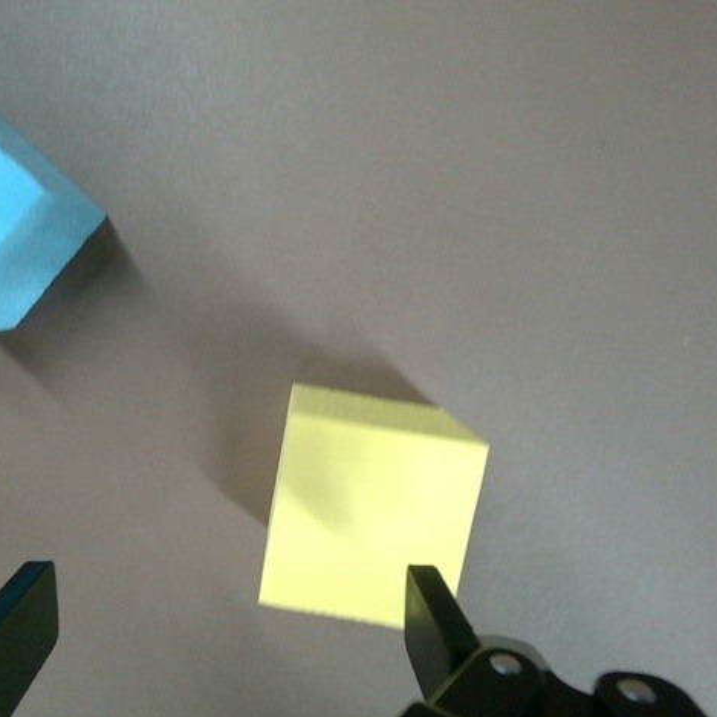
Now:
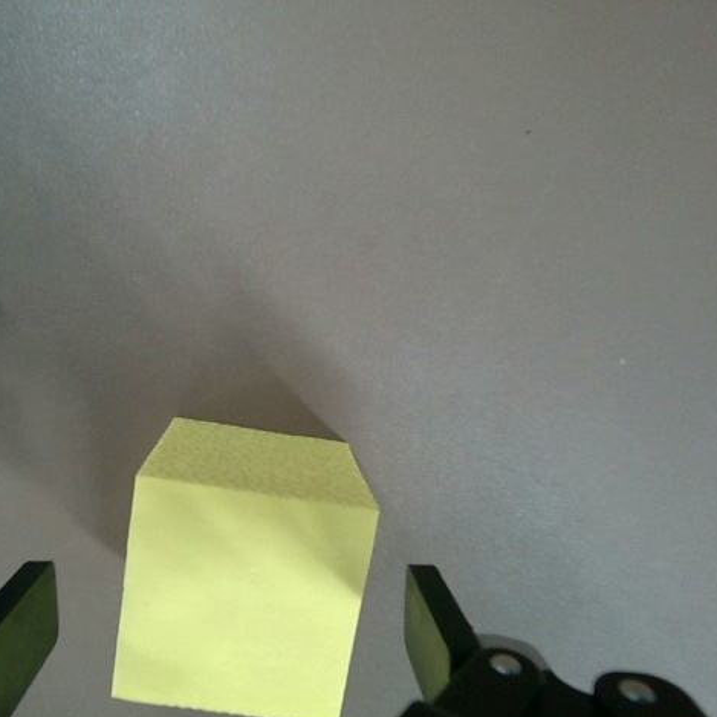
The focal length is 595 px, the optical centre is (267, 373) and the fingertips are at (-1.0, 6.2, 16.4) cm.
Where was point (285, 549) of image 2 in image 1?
[407, 478]
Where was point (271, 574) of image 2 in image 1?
[395, 499]
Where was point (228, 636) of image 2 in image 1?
[358, 550]
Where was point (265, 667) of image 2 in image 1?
[387, 578]
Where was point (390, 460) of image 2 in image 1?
[477, 426]
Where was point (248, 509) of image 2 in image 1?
[378, 444]
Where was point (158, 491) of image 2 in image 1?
[305, 426]
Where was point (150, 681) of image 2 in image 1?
[291, 587]
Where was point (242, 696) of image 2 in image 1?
[367, 603]
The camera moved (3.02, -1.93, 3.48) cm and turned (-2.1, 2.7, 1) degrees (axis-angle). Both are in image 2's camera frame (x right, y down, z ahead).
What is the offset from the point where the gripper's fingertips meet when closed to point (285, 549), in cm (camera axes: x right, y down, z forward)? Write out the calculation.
Same point in image 1: (407, 478)
Lens distortion: small
With the camera's turn undone = (407, 478) rotated by (2.1, -2.7, -1) degrees = (379, 453)
Shift in y = 453 - 549 = -96 px
Pixels from centre = 453 - 373 = 80 px
Depth = (focal length * move down - pixels from centre * move ahead) / shift = (595 * (-1.93) - 80 * 3.48) / (-96) = (-1148.35 - 278.4) / (-96) = -1426.75 / (-96) = 14.9 cm
Right of the camera = (x - centre x) * depth / focal length = (285 - 267) * 14.9 / 595 = 0.5 cm
Down from the camera = (y - centre y) * depth / focal length = (549 - 373) * 14.9 / 595 = 4.4 cm
From the fingertips = (right, down, depth) - fingertips = (0.5, 4.4, 14.9) - (-1.0, 6.2, 16.4) = (1.5, -1.8, -1.5) cm
Between the fingers? no
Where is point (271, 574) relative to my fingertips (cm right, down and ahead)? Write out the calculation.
Same point in image 1: (395, 499)
Lens distortion: small
With the camera's turn undone = (395, 499) rotated by (2.1, -2.7, -1) degrees = (367, 473)
Shift in y = 473 - 574 = -101 px
Pixels from centre = 473 - 373 = 100 px
Depth = (focal length * move down - pixels from centre * move ahead) / shift = (595 * (-1.93) - 100 * 3.48) / (-101) = (-1148.35 - 348) / (-101) = -1496.35 / (-101) = 14.8 cm
Right of the camera = (x - centre x) * depth / focal length = (271 - 267) * 14.8 / 595 = 0.1 cm
Down from the camera = (y - centre y) * depth / focal length = (574 - 373) * 14.8 / 595 = 5.0 cm
From the fingertips = (right, down, depth) - fingertips = (0.1, 5.0, 14.8) - (-1.0, 6.2, 16.4) = (1.1, -1.2, -1.6) cm
Between the fingers? maybe
